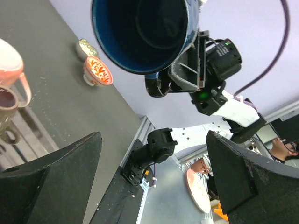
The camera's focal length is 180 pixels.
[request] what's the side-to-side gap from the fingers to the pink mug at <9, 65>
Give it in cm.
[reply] For the pink mug at <9, 65>: 22.8 cm to the left.
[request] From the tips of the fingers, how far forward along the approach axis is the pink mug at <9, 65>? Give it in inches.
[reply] Looks like 6.2 in.
